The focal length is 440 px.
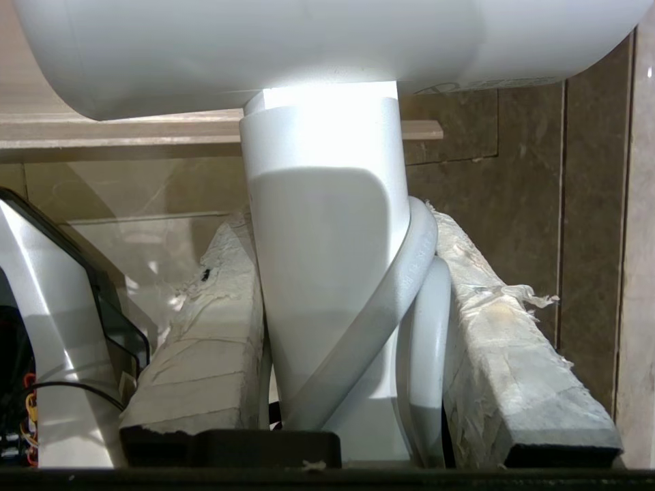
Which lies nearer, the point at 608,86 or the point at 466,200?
the point at 608,86

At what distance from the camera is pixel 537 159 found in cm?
42.0

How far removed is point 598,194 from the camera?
0.368 meters

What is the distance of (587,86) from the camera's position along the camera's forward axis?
1.190 feet

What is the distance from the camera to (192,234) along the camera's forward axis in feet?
2.507

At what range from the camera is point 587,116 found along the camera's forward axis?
36.7cm

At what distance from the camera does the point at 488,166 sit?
0.484 meters

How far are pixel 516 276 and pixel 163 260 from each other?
56.1cm

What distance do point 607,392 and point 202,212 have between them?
62.5 cm

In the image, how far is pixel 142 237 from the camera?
73.8cm

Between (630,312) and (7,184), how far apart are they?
817mm

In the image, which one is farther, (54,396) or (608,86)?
(54,396)

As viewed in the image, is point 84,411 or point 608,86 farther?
point 84,411

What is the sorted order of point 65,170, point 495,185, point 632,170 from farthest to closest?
point 65,170
point 495,185
point 632,170

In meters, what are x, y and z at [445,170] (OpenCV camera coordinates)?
(0.147, -0.093, 0.556)

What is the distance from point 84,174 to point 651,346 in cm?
76.7

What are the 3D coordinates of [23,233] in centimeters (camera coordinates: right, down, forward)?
(-35.9, -1.4, 50.1)

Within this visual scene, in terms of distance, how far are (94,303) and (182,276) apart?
0.734ft

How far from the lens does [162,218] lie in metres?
0.745

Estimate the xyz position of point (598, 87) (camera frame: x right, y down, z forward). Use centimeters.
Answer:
(21.3, -12.4, 35.5)

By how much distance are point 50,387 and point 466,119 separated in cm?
58.0

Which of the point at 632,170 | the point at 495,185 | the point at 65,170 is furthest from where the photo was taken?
the point at 65,170

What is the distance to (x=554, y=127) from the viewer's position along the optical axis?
0.399 m
